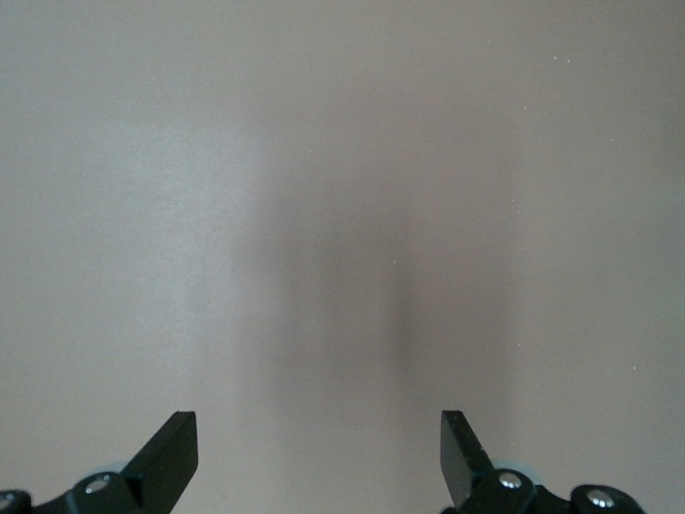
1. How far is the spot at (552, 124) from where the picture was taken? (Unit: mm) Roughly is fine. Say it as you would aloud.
four hundred seven millimetres
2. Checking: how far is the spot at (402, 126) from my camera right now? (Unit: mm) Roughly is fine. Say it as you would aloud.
three hundred seventy-four millimetres
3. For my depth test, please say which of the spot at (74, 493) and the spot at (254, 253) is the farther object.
the spot at (254, 253)
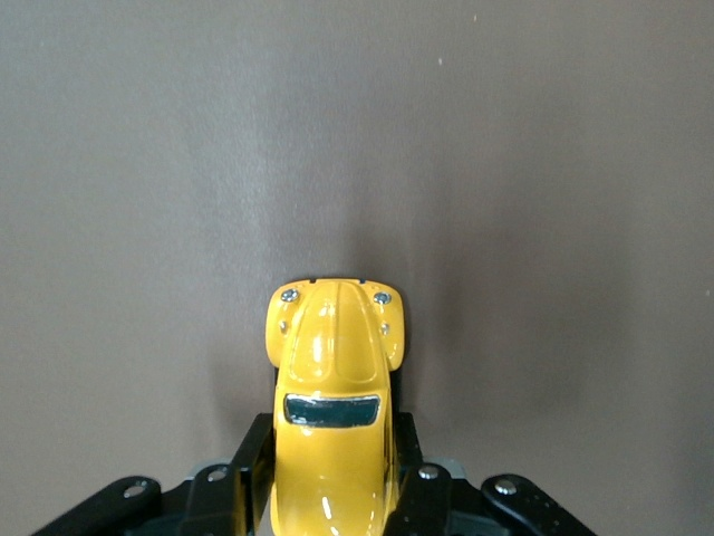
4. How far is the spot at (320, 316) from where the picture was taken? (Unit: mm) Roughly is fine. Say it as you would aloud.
one hundred thirty-six millimetres
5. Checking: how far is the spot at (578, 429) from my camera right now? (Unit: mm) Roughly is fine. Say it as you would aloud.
one hundred sixty-six millimetres
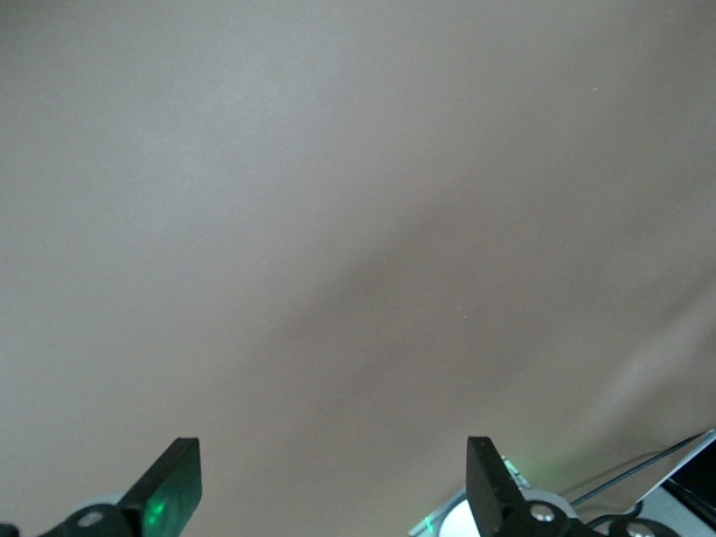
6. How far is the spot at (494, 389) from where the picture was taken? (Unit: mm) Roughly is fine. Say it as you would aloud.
six hundred sixty-four millimetres
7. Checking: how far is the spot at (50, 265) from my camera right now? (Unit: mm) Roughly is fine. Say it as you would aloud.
five hundred twenty-eight millimetres
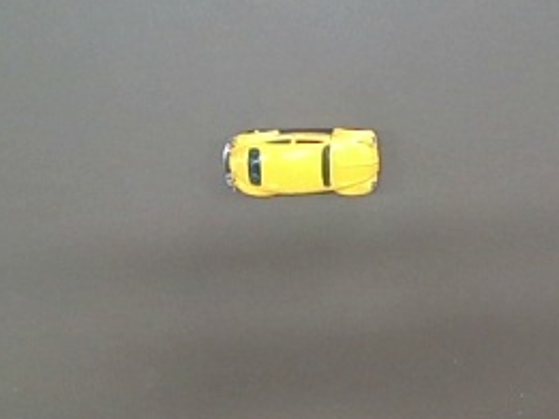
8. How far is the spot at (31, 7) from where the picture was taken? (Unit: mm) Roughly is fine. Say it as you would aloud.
five hundred ninety-three millimetres
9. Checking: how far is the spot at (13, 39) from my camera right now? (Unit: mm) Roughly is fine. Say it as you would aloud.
five hundred ninety-nine millimetres
